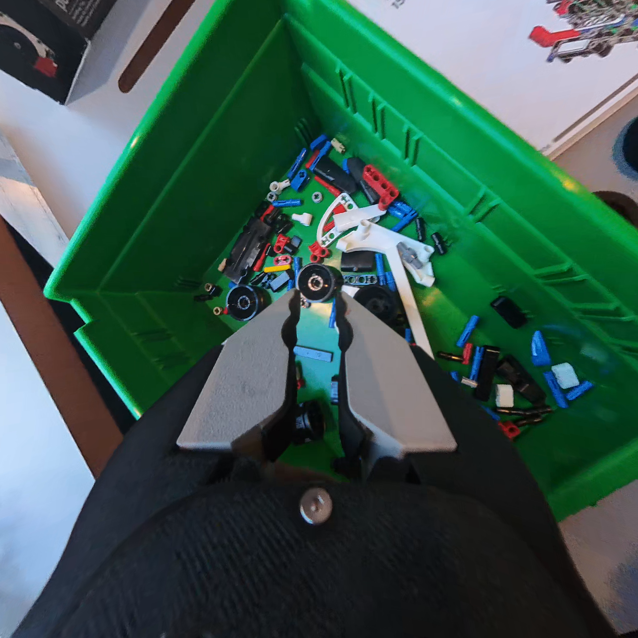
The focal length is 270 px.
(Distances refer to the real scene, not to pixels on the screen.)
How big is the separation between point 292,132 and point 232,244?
0.324ft

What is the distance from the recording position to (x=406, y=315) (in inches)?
7.55

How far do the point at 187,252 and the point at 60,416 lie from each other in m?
0.16

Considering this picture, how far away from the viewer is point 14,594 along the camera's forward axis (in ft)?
0.78

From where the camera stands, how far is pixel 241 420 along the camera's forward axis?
6.9cm

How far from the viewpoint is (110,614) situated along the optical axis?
0.04 metres

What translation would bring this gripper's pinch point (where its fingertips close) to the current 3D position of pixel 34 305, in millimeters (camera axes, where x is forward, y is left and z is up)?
(87, 254, -3)

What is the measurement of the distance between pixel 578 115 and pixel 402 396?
0.672 ft

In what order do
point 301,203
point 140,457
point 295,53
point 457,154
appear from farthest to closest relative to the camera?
1. point 301,203
2. point 295,53
3. point 457,154
4. point 140,457

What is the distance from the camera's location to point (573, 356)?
16.6 cm

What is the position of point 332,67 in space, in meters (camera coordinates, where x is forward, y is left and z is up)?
(0.138, -0.007, 0.130)

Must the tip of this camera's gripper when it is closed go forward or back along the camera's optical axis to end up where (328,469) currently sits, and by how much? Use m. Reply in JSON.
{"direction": "forward", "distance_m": 0.064}

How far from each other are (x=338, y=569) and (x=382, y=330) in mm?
72

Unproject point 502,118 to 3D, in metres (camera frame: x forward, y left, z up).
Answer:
(0.169, -0.116, 0.127)

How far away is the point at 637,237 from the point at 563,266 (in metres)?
0.03

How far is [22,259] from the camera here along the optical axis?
0.834 ft

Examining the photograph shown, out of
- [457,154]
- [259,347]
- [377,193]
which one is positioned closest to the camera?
[259,347]

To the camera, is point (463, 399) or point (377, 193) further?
point (377, 193)

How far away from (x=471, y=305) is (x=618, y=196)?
3.73 inches

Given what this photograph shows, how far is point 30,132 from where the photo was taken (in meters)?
0.30

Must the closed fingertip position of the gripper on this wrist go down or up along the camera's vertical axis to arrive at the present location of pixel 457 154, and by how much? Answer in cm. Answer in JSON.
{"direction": "up", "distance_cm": 5.5}

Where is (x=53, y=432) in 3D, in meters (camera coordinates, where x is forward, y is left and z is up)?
(0.213, 0.211, -0.090)

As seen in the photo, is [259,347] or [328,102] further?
[328,102]

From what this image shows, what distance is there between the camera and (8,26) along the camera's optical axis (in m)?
0.23

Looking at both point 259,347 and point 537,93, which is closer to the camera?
point 259,347

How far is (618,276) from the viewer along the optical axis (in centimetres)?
9.7

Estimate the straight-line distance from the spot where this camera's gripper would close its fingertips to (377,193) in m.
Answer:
0.10
